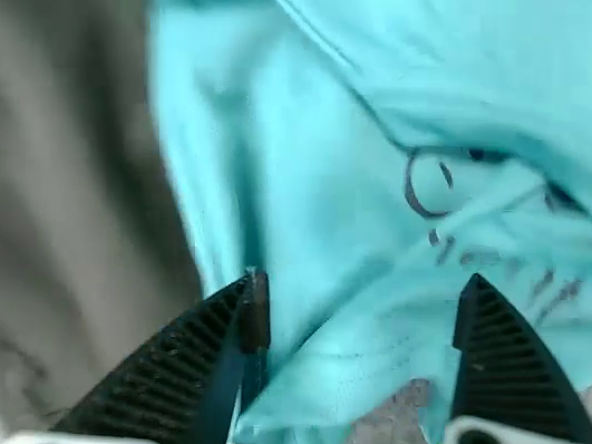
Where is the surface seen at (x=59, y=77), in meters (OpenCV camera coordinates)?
(-0.075, -0.046, 0.158)

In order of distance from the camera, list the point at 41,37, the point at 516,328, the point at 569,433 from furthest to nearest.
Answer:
the point at 41,37 → the point at 516,328 → the point at 569,433

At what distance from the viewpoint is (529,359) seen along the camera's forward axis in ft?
0.314

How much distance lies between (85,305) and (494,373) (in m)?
0.134

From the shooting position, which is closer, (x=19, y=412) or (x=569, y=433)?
(x=569, y=433)

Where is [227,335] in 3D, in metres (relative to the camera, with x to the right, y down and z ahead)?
(-0.014, 0.024, 0.107)

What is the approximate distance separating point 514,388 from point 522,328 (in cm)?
1.8

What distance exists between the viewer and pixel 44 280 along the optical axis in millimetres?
173

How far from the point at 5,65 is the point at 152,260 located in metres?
0.076

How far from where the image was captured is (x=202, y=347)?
0.335ft

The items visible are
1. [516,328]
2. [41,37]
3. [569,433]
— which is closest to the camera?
[569,433]

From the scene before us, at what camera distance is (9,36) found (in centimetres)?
15.4

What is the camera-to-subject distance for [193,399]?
3.51 inches

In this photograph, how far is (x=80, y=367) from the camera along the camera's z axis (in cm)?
17.8

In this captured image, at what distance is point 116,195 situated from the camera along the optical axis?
16.8 cm

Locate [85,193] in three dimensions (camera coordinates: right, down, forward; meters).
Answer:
(-0.069, -0.009, 0.165)

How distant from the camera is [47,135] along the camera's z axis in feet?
0.526

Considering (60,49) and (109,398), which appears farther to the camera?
(60,49)

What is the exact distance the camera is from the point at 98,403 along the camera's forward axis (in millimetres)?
86

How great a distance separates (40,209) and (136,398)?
0.335 feet

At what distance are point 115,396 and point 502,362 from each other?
69 mm

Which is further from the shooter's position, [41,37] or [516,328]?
[41,37]

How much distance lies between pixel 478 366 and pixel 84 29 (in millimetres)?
147
